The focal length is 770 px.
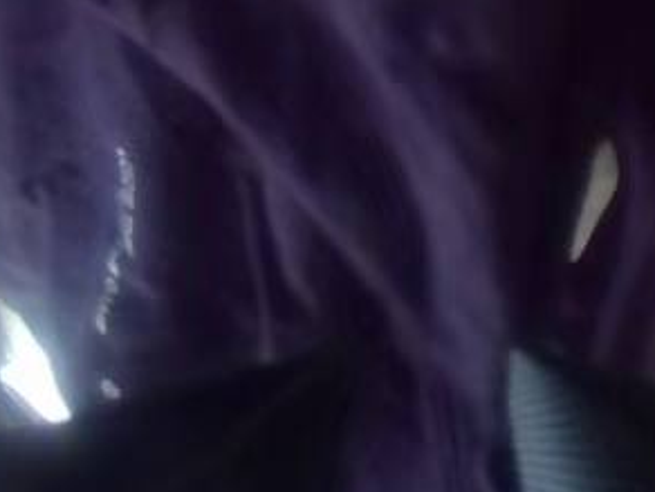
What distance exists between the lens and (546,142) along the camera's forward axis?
5.51 inches

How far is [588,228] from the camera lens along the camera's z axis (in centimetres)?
15.1

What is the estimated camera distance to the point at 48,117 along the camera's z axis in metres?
0.286

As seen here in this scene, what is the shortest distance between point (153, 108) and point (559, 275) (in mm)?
135

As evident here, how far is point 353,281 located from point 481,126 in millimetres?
68

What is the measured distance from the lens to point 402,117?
0.463ft

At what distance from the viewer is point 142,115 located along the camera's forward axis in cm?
23.3

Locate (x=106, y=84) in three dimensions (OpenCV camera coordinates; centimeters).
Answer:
(-7.2, -5.0, 23.8)

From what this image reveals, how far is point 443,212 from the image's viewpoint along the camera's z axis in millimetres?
147

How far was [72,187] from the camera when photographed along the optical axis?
0.963 feet

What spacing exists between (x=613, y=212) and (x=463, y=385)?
5.4 cm

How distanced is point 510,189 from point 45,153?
219 millimetres

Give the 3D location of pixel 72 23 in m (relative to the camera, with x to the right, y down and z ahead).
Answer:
(-0.085, -0.070, 0.237)

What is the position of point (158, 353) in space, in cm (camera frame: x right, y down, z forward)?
(-6.3, 4.0, 28.1)

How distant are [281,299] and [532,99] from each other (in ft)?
0.390

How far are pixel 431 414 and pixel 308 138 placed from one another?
0.082 metres

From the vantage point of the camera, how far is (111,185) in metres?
0.267

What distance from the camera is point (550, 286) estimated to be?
0.497 ft
